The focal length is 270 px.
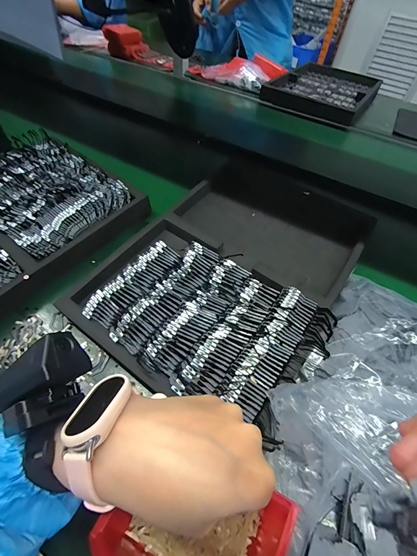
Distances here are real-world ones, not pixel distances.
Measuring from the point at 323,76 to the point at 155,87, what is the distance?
2.102 ft

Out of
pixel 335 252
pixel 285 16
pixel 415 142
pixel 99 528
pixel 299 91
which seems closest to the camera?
pixel 99 528

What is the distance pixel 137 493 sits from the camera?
5.19 inches

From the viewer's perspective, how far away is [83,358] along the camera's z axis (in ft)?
0.590

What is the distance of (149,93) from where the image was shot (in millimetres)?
1061

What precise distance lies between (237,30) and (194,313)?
1428 millimetres

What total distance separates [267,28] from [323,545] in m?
1.727

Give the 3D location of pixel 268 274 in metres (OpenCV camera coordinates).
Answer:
(0.088, -0.006, 0.394)

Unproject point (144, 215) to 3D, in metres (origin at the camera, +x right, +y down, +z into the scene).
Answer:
(-0.119, -0.115, 0.499)

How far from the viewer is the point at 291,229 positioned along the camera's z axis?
47.4 centimetres

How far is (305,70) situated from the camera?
106.1 cm

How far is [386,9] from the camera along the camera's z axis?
1899 millimetres

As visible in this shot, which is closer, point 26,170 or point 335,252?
point 335,252

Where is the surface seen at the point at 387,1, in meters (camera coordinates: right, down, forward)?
(1.235, -1.914, 1.870)

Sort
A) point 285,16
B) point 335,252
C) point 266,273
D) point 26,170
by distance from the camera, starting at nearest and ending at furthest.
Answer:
point 266,273 < point 335,252 < point 26,170 < point 285,16

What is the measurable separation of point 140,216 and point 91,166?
0.137m

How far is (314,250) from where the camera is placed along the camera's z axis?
17.29 inches

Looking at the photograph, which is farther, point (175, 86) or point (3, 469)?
point (175, 86)

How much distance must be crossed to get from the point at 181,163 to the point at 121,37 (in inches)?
19.60

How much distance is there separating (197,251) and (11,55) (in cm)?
81.6

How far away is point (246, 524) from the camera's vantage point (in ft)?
0.838

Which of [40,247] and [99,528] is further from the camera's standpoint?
[40,247]

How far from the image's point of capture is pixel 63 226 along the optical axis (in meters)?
0.430
